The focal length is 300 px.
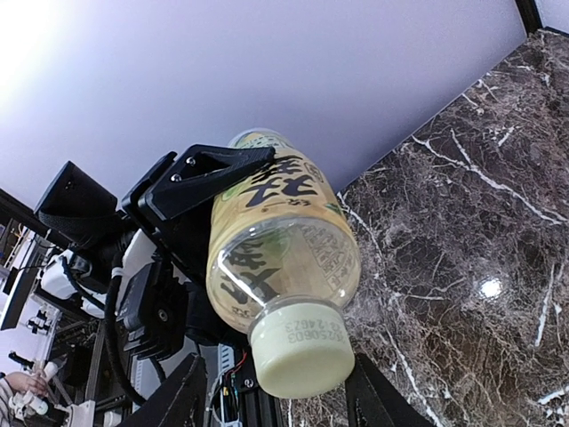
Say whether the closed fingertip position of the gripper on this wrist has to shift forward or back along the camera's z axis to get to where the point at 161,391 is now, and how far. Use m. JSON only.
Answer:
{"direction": "back", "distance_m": 0.027}

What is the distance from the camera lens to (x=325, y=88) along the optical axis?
0.442 m

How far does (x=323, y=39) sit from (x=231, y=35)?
133 mm

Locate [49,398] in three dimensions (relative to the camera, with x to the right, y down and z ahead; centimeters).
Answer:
(-62.0, 50.1, 56.4)

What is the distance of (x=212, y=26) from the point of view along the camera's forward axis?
36.2 cm

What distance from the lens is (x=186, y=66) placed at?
394 millimetres

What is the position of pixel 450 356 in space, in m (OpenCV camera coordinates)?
(0.180, 0.146, 0.256)

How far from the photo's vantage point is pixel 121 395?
654 millimetres

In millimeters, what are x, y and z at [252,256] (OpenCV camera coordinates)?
(-9, 15, 108)

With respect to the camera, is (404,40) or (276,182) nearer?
(276,182)

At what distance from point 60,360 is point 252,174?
11.676ft

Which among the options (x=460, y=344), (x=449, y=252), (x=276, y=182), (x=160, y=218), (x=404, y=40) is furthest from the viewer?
(x=404, y=40)

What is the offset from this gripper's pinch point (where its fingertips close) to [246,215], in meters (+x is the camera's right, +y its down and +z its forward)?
(-0.012, -0.051, 0.026)

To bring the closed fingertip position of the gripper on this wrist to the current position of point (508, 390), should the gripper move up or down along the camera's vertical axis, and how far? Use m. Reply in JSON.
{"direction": "down", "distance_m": 0.112}

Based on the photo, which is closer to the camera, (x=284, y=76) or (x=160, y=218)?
(x=160, y=218)

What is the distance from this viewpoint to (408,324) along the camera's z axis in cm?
31.1

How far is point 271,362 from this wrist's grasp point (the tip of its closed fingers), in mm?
22

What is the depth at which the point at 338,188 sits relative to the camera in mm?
564

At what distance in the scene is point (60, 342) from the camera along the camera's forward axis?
2.576 meters

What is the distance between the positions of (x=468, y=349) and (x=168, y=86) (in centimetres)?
51.1

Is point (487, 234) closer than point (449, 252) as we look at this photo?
Yes

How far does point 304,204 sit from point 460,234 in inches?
11.54

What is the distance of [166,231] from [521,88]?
19.85 inches

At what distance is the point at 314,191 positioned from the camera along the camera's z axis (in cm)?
12.9

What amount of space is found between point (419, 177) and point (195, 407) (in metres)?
0.417

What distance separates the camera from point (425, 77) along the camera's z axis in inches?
17.33

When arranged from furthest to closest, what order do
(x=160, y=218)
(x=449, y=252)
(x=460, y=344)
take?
(x=449, y=252), (x=460, y=344), (x=160, y=218)
